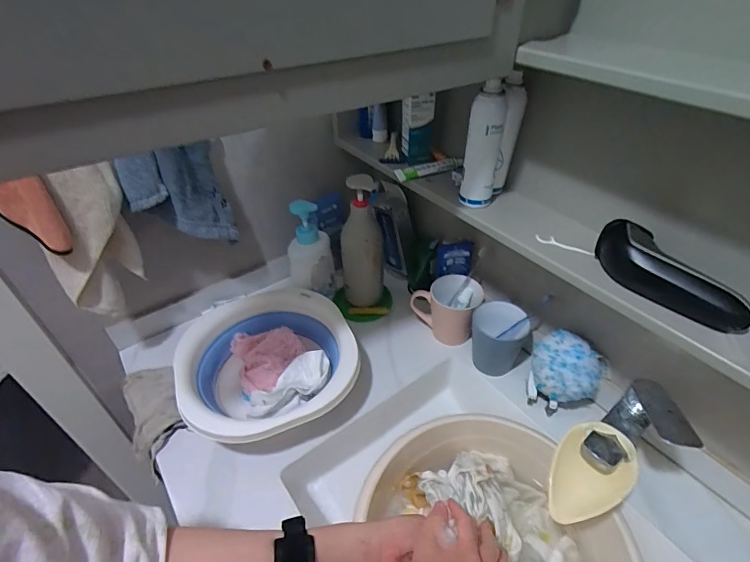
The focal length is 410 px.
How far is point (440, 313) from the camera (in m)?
0.721
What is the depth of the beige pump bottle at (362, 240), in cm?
75.9
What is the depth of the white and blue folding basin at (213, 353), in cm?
66.7
